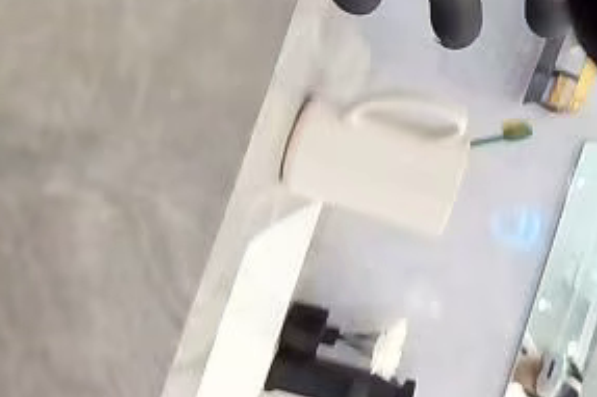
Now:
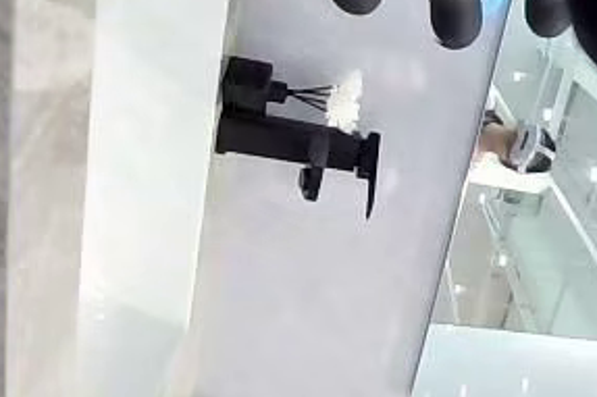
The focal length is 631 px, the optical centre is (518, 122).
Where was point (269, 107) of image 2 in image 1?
[319, 349]
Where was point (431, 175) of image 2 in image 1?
out of view
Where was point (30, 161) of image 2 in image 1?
out of view
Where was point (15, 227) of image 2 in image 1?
out of view
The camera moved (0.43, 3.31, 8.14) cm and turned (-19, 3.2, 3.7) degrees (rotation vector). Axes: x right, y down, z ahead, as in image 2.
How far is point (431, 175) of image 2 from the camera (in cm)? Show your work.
Match in image 1: out of view, so can't triangulate
Estimated depth ≈ 79.2 cm
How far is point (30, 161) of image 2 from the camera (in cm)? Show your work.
Match in image 1: out of view, so can't triangulate
Estimated depth ≈ 24.4 cm
